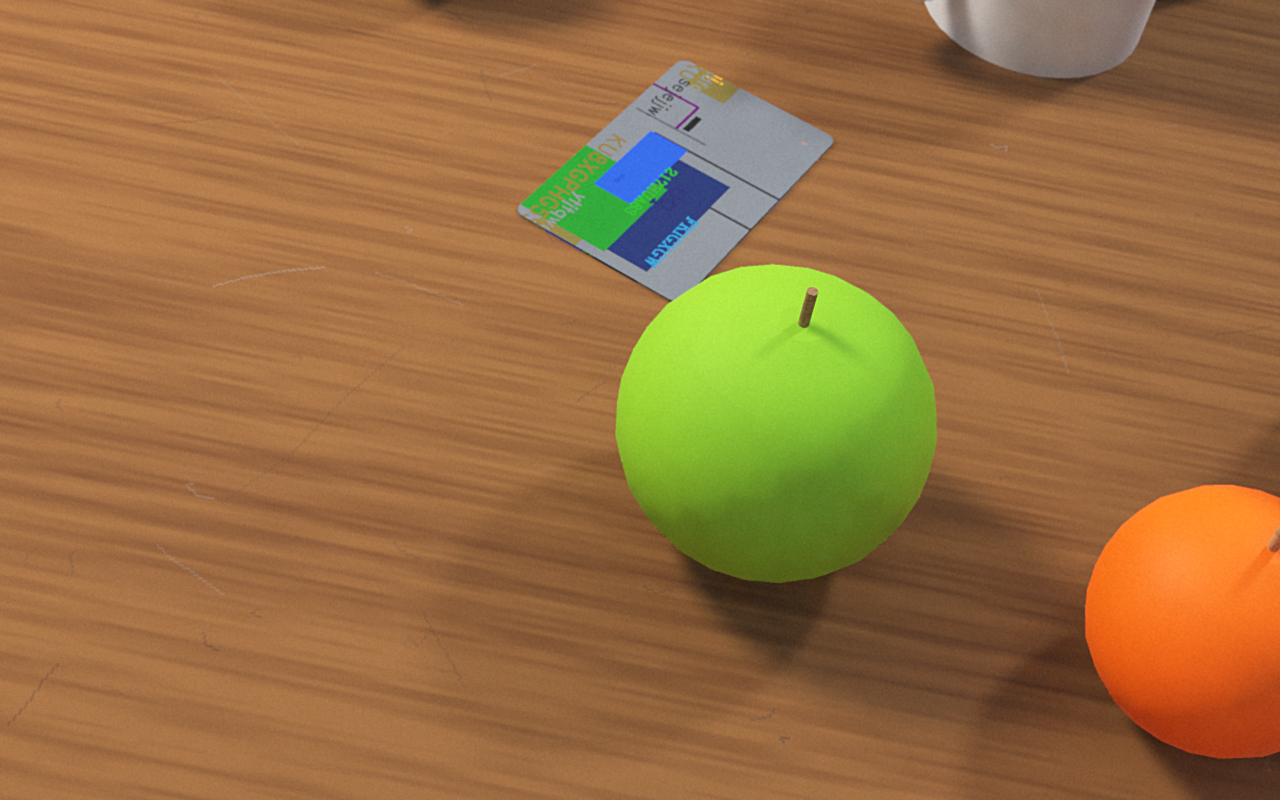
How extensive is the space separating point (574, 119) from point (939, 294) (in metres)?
0.116

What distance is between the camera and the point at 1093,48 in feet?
1.861

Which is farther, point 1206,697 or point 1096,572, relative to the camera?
point 1096,572

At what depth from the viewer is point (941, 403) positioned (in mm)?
480

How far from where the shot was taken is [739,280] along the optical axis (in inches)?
16.21

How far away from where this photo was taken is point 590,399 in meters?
0.466

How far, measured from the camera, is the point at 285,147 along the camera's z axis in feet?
1.678

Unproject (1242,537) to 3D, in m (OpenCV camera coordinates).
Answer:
(0.127, 0.029, 0.392)

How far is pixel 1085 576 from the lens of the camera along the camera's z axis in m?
0.450

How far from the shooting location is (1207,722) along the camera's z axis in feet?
1.281

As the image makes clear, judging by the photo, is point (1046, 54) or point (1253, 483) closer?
point (1253, 483)

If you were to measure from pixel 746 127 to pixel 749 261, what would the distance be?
0.054 metres

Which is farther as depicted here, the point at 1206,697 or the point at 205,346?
the point at 205,346

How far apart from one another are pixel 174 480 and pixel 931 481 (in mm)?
184

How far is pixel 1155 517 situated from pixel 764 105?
0.196m

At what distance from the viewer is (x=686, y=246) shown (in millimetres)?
505

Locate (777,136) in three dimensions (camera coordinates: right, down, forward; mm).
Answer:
(40, -76, 539)

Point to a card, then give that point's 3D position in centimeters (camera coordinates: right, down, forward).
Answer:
(676, 179), at (1.0, -6.2, 52.1)
